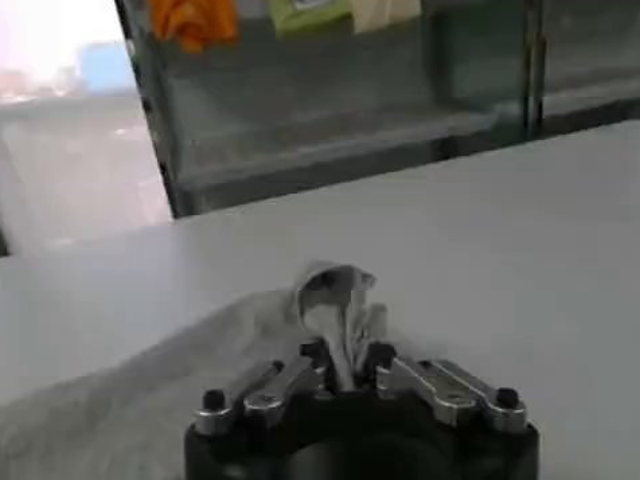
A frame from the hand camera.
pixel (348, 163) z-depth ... 61.4 in.
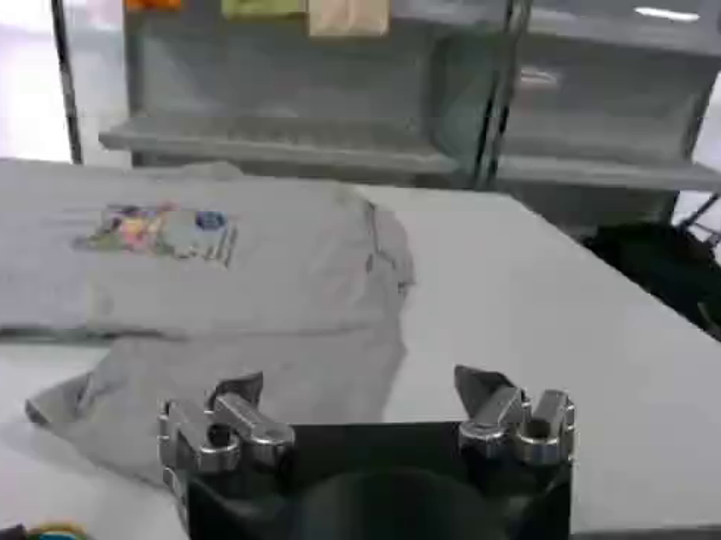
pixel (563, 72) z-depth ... 63.1 in.
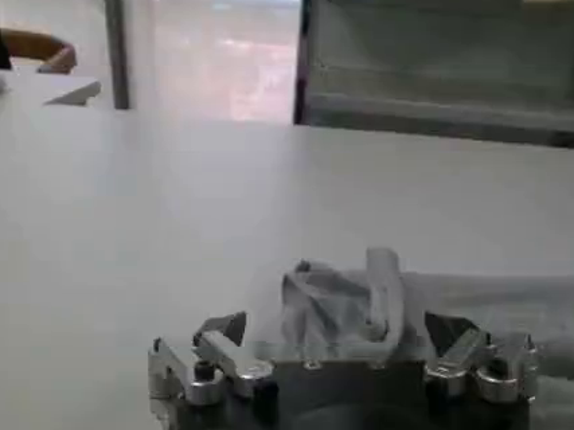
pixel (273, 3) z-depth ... 62.4 in.
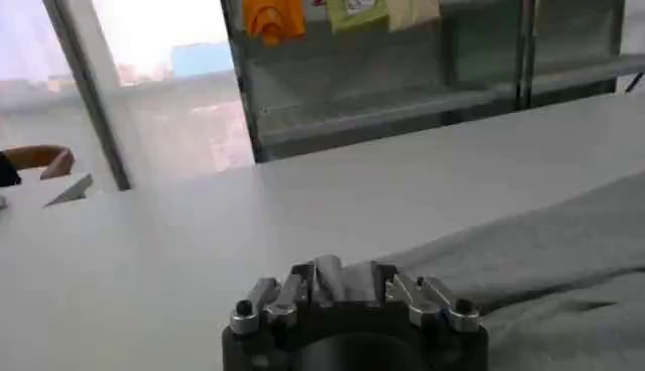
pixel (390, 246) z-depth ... 12.0 in.
